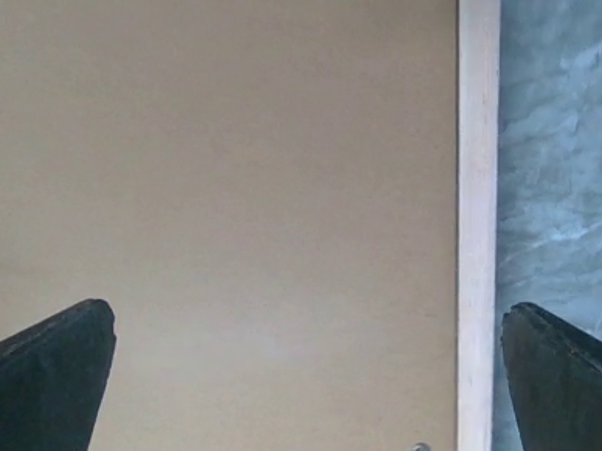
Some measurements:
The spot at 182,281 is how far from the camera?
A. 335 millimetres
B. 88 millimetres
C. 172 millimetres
A
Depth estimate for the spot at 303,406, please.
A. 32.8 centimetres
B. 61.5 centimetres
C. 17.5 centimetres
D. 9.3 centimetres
A
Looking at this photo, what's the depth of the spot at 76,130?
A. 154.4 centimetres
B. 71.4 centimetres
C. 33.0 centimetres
C
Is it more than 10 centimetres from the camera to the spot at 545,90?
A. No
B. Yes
B
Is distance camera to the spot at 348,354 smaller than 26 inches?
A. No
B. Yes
B
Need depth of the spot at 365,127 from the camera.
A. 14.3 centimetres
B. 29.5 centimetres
B
